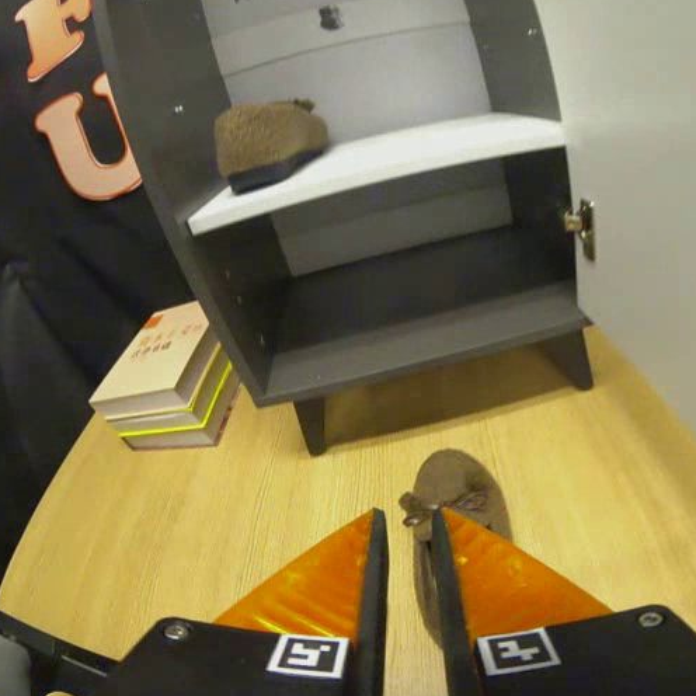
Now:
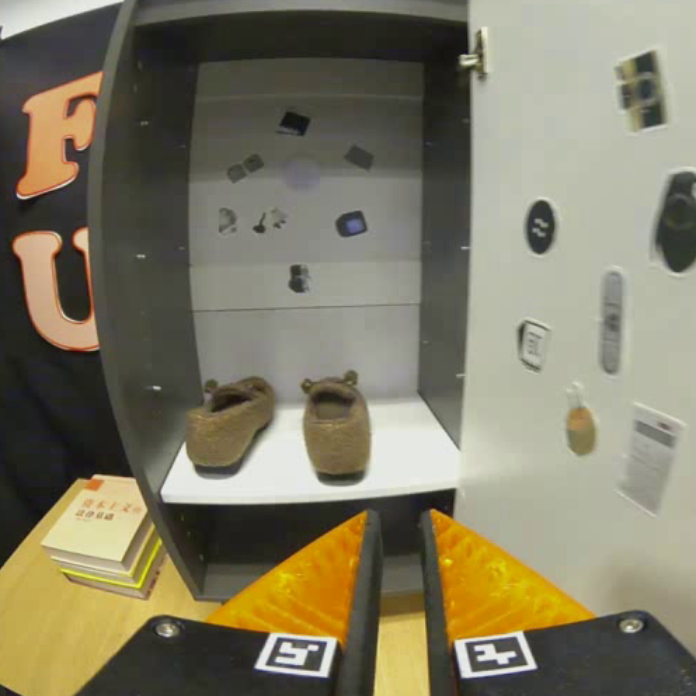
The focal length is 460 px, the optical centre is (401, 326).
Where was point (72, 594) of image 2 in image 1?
[133, 465]
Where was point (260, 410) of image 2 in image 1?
[305, 120]
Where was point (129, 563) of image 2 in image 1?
[188, 392]
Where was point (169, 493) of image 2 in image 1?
[201, 218]
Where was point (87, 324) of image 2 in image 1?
[124, 162]
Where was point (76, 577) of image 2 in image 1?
[136, 439]
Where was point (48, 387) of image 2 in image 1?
[99, 250]
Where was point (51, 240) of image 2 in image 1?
[71, 101]
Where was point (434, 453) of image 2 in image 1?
[526, 131]
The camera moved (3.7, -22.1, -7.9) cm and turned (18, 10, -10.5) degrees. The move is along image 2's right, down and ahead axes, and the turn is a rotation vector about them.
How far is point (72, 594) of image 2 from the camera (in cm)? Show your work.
Match in image 1: (133, 465)
Lens distortion: too large to triangulate
Depth by eye ~ 46.1 cm
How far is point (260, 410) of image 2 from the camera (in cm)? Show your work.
Match in image 1: (305, 120)
Lens distortion: too large to triangulate
Depth by eye ~ 52.5 cm
